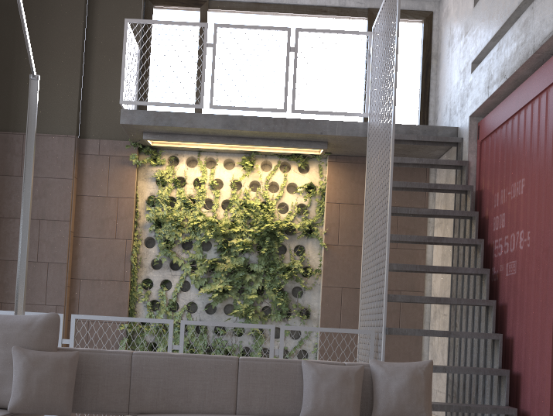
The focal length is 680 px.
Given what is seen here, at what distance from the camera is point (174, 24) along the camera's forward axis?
25.1ft

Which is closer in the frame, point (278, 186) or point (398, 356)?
point (398, 356)

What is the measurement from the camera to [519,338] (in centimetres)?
563

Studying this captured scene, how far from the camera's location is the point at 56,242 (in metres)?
7.94

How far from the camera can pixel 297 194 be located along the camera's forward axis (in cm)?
841

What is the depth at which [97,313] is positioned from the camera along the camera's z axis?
7930 mm

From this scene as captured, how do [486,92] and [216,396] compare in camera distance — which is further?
[486,92]

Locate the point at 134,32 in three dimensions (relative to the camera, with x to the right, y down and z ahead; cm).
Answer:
(-173, -211, 856)

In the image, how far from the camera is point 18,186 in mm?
8046

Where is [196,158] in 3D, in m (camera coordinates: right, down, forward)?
(-0.98, -0.59, 8.44)

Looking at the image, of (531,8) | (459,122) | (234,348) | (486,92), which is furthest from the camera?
(234,348)

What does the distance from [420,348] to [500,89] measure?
3118 mm

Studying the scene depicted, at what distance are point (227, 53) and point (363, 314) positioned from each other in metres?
3.78

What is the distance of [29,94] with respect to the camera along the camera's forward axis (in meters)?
5.04

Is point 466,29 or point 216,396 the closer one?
point 216,396

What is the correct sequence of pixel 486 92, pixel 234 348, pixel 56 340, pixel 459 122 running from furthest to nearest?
pixel 234 348 → pixel 459 122 → pixel 486 92 → pixel 56 340

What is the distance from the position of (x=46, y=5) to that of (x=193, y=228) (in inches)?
125

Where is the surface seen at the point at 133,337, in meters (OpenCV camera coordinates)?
(-1.73, 1.56, 8.03)

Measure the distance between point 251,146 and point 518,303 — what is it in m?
3.66

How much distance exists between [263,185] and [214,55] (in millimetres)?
1659

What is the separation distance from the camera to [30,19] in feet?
27.6

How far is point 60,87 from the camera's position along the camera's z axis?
27.2 ft

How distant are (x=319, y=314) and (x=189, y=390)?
4.37 m
